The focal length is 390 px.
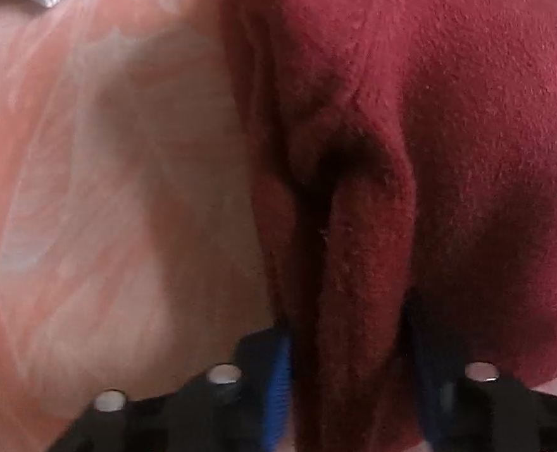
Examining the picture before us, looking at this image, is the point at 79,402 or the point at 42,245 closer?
the point at 79,402

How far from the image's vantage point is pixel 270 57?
130 millimetres

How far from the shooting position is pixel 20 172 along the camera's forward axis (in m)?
0.16

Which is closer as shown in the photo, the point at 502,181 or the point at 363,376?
the point at 363,376

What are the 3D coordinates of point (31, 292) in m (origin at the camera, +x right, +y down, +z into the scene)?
(-0.105, 0.029, 0.138)

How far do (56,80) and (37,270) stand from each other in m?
0.11

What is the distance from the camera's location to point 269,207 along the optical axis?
0.13 meters

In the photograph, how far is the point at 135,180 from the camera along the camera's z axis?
0.534 ft

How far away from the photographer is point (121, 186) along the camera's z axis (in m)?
0.16

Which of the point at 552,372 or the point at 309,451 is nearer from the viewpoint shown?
the point at 309,451

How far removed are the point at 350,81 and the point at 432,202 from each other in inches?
2.02

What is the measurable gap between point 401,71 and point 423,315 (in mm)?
85

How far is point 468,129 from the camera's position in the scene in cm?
12.7

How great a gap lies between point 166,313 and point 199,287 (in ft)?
0.05

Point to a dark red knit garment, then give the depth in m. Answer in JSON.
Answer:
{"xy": [466, 124], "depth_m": 0.128}

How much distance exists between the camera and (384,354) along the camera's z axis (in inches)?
4.04

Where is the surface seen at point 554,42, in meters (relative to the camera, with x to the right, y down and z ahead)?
(0.134, -0.092, 0.142)

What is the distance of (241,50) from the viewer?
0.554 feet

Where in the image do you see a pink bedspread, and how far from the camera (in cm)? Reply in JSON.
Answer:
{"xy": [23, 175], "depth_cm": 16.0}
